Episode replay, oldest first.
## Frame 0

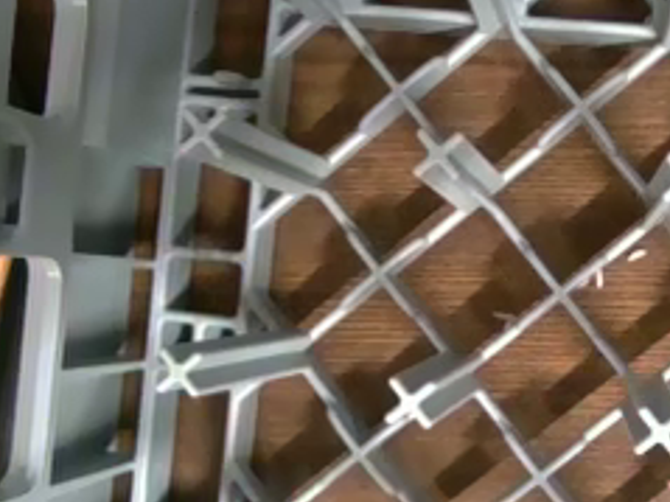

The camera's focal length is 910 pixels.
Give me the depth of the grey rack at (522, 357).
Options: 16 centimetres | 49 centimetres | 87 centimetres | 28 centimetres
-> 28 centimetres
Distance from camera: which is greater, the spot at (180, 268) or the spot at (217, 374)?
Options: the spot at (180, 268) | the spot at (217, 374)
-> the spot at (180, 268)
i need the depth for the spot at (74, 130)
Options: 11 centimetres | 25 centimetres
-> 25 centimetres
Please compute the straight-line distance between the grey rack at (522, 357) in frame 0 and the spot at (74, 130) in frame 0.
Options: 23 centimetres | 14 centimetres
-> 14 centimetres
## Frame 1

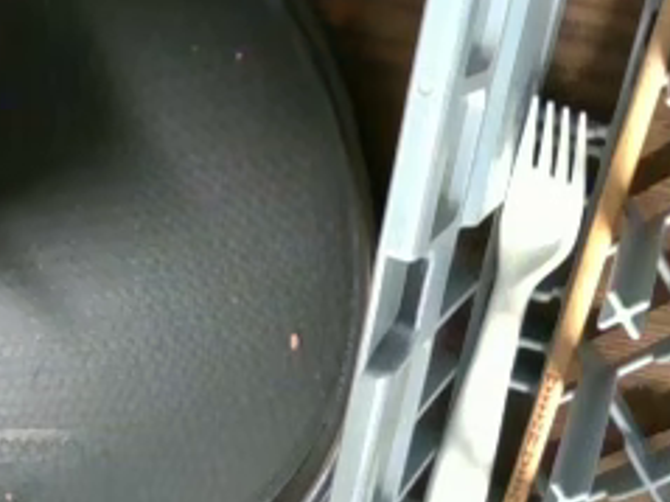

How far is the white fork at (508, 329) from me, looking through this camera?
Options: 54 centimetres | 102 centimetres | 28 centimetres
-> 28 centimetres
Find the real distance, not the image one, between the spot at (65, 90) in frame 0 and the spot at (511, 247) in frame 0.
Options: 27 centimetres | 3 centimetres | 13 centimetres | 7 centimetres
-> 13 centimetres
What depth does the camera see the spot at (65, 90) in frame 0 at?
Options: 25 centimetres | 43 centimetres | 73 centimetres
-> 25 centimetres
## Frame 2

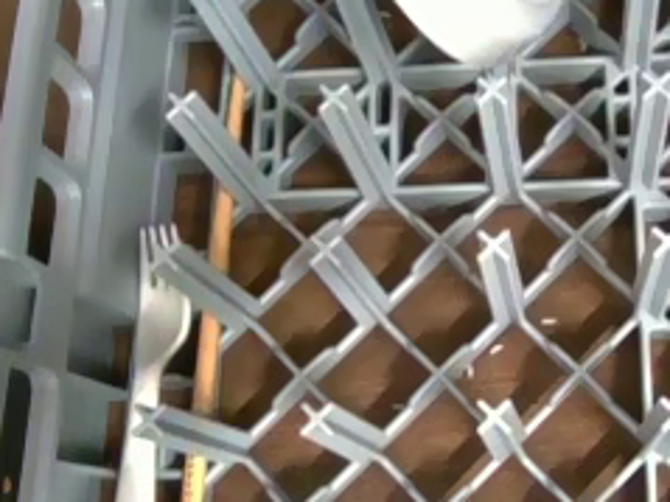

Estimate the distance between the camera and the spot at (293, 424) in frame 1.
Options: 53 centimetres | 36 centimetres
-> 36 centimetres
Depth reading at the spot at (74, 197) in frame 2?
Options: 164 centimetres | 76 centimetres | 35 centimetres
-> 35 centimetres
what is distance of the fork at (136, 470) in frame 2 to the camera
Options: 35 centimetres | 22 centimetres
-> 35 centimetres
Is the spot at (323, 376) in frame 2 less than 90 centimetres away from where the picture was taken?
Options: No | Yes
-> Yes
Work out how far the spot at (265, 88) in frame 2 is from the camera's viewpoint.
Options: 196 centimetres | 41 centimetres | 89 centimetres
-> 41 centimetres
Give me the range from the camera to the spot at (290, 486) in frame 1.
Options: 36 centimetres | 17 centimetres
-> 36 centimetres
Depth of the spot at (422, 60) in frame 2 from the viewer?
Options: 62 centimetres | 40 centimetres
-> 40 centimetres
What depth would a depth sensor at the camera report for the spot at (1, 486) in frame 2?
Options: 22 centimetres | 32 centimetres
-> 32 centimetres
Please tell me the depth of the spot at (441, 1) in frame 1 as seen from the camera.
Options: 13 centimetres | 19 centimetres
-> 19 centimetres
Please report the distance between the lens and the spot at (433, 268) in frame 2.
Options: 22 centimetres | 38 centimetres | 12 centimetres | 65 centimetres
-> 38 centimetres
